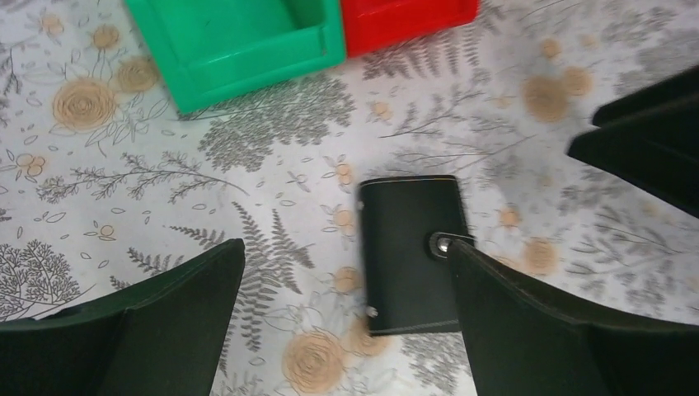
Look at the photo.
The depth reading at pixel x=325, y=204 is 26 cm.
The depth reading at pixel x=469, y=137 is 29 cm.
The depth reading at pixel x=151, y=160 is 24 cm.
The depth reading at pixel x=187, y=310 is 10 cm.
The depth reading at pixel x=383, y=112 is 28 cm.
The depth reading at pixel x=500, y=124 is 30 cm.
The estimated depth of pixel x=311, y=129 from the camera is 27 cm.
